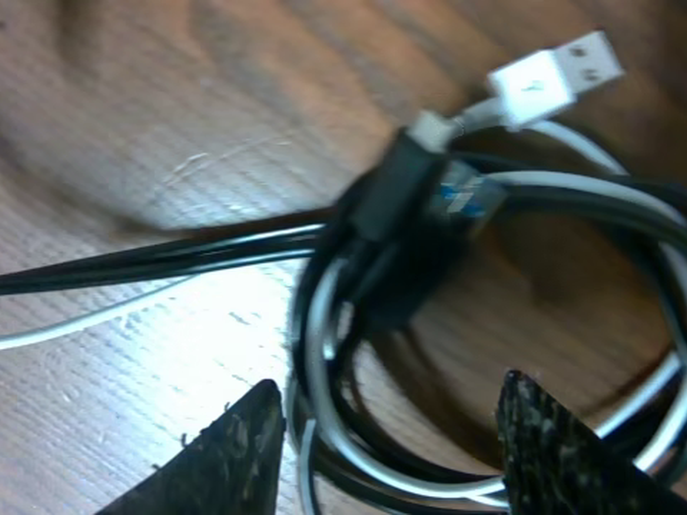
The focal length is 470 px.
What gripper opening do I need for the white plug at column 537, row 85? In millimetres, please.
approximately 13 mm
